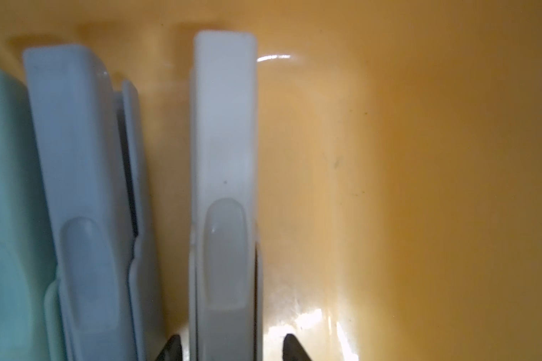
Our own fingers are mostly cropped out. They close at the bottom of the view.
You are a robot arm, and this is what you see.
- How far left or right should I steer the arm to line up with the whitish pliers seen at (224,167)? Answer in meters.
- Taken left-right from the claw, the whitish pliers seen at (224,167) are located 0.004 metres to the left.
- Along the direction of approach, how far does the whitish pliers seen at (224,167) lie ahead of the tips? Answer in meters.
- The forward offset of the whitish pliers seen at (224,167) from the gripper's fingertips along the gripper's axis is 0.008 metres.
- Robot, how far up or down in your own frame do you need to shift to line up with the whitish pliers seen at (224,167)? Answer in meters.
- On the wrist cam picture, the whitish pliers seen at (224,167) are away from where the fingers aim, vertically, by 0.066 metres up.
